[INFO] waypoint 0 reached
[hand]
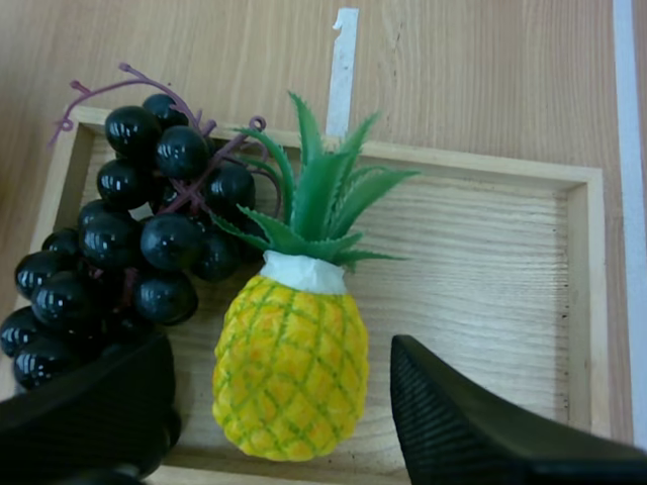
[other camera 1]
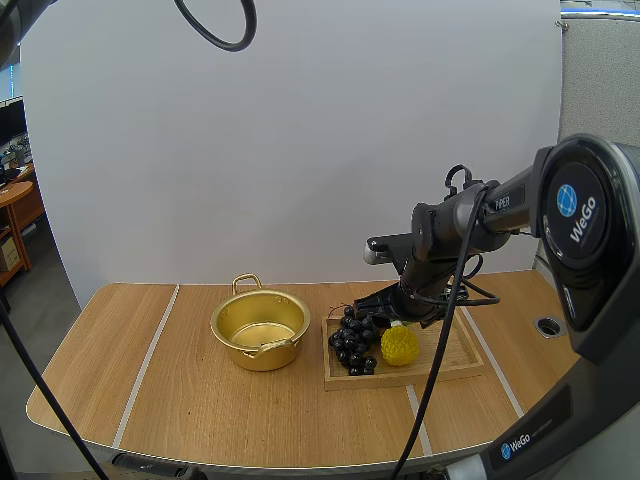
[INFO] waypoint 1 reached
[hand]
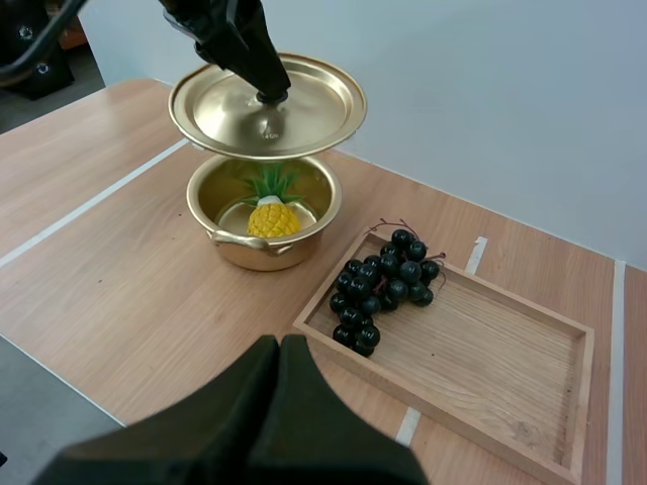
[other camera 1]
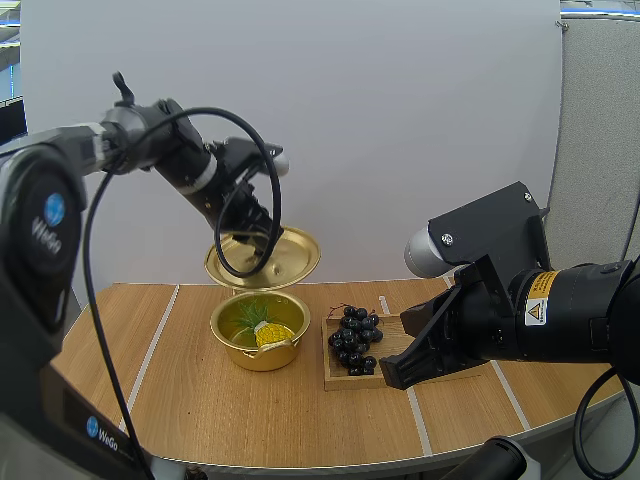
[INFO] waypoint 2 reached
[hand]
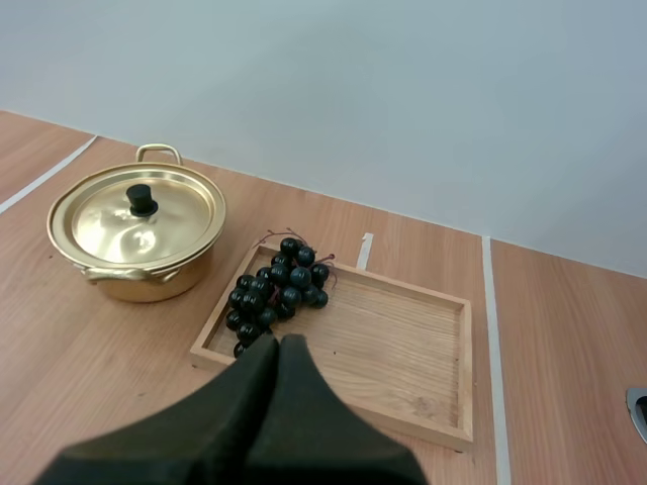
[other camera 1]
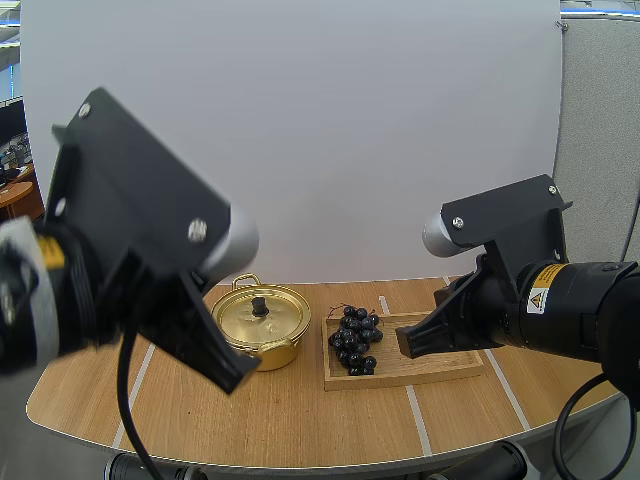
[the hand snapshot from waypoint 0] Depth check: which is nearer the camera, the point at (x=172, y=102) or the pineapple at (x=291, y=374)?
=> the pineapple at (x=291, y=374)
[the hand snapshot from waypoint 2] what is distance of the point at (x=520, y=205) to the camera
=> around 51.9 cm
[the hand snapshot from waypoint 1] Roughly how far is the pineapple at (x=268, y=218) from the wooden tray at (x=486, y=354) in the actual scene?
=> around 25.9 cm
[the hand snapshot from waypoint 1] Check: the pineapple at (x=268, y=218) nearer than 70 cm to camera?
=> yes
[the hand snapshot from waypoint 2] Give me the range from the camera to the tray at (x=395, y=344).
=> around 40.9 cm
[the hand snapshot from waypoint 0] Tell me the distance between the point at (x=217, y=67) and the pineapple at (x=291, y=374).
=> around 17.4 cm
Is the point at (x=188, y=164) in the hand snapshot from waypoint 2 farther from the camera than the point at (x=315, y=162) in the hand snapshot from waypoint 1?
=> yes
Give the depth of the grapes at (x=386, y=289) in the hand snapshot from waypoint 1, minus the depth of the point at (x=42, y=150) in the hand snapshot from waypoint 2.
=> -19.3 cm
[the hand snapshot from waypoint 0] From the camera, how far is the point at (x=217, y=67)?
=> around 21.6 cm
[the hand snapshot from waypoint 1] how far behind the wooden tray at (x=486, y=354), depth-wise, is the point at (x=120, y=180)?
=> around 14.0 cm
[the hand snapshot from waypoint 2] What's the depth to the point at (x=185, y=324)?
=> around 40.1 cm
